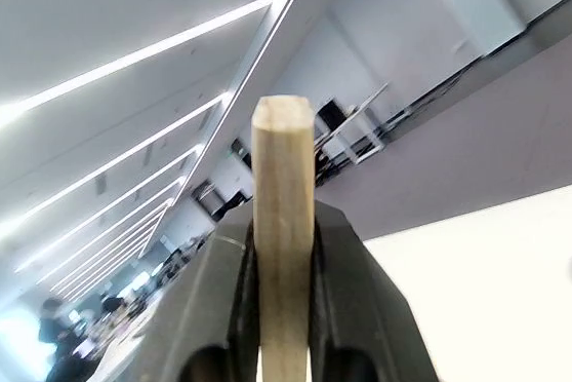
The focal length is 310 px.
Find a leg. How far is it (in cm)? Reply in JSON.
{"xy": [282, 190], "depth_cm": 6.3}
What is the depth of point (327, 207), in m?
0.076
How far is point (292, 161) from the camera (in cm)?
6.2
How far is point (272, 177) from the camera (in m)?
0.062
